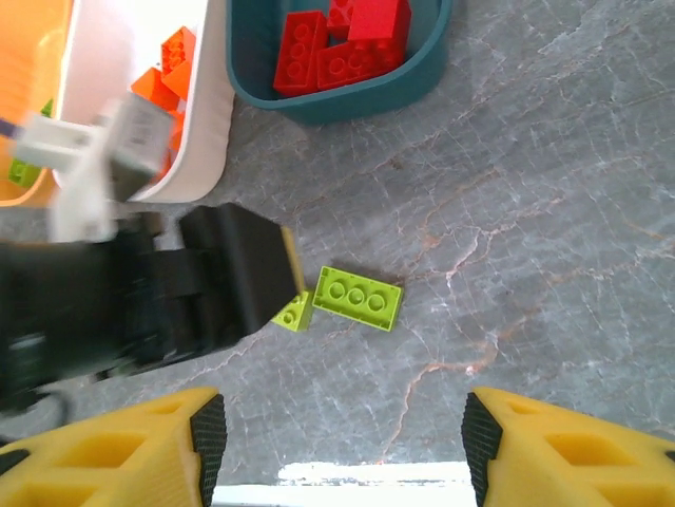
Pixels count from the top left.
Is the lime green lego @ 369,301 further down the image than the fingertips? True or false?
false
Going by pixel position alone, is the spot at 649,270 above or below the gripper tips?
above
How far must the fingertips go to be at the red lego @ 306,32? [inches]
roughly 12.4 in
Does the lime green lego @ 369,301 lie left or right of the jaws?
right
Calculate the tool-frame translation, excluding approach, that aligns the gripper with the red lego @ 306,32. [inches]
1.1 in left, 3.4 in up
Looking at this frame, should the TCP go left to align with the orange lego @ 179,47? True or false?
true
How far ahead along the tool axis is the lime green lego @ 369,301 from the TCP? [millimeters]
roughly 185 mm
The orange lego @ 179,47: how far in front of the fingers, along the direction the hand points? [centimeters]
roughly 35.9 cm
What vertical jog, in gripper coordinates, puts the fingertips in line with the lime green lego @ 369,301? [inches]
3.6 in down
